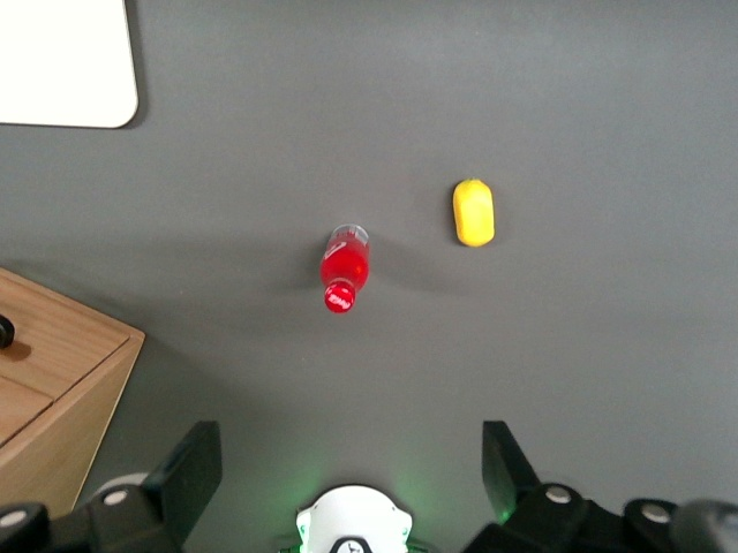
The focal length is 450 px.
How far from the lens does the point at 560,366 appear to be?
643mm

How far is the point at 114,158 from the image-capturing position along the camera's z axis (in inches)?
21.06

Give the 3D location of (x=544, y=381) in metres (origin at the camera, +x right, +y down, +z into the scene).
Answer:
(0.251, 0.155, 0.652)

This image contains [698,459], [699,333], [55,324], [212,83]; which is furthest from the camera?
[698,459]

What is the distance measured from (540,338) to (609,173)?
23.6 centimetres

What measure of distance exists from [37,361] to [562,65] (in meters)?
0.674

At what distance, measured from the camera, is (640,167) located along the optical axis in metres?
0.546

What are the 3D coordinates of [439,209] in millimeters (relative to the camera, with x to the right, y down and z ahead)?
(82, -86, 560)

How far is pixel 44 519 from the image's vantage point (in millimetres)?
96

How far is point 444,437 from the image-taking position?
684 millimetres

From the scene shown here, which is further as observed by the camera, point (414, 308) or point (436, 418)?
point (436, 418)

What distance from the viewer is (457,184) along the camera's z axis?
550mm

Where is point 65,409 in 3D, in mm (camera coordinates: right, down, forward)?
(-317, 136, 450)

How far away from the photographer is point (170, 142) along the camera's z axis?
529mm

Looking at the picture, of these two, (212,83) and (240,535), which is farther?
(240,535)

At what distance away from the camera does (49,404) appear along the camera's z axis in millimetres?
444

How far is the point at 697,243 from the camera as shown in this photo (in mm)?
581

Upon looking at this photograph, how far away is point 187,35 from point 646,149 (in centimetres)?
55.4

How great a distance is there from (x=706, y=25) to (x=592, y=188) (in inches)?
8.07

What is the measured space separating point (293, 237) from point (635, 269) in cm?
45.7

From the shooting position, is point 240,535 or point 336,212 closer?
point 336,212

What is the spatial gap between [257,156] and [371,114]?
14.6 centimetres

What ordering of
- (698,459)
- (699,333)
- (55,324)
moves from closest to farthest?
(55,324)
(699,333)
(698,459)
